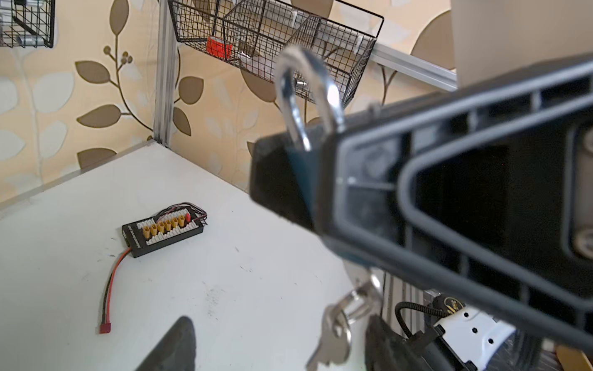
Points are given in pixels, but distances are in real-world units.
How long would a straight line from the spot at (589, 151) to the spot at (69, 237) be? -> 638 millimeters
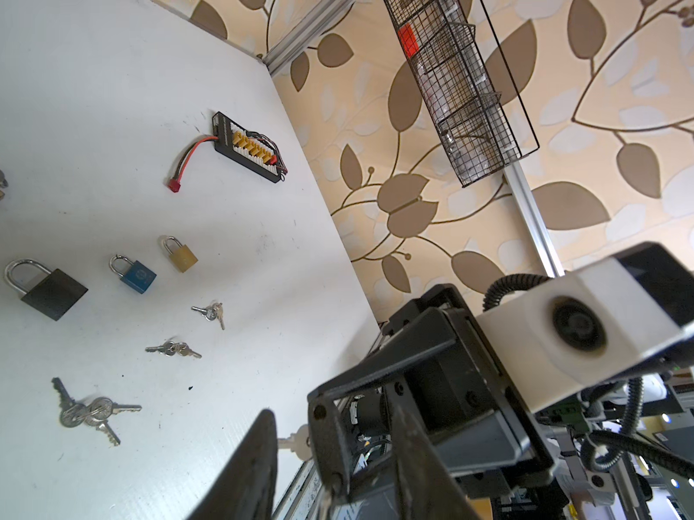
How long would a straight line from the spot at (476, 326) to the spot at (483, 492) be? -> 81 millimeters
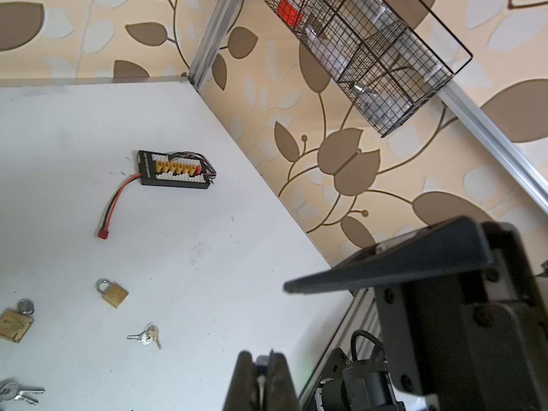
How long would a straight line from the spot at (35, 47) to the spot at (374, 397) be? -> 779 millimeters
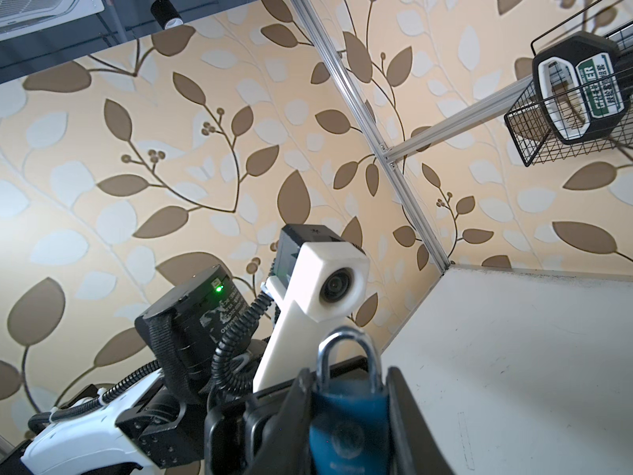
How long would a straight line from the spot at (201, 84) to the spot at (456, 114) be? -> 620 millimeters
